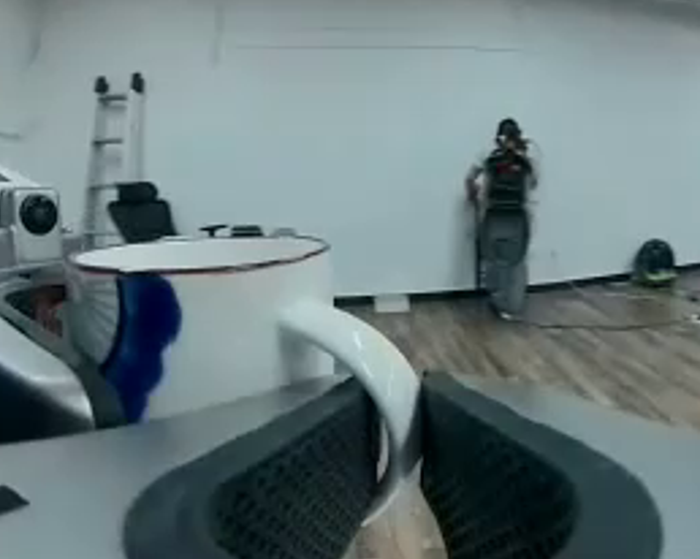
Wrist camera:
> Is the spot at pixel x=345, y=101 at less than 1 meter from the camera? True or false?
false
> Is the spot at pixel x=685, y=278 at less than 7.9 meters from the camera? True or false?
true
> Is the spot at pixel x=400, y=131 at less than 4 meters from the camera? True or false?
true
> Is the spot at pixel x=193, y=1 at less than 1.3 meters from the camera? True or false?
false
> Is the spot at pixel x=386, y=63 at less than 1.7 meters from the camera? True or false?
false
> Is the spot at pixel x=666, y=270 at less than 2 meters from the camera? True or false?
false
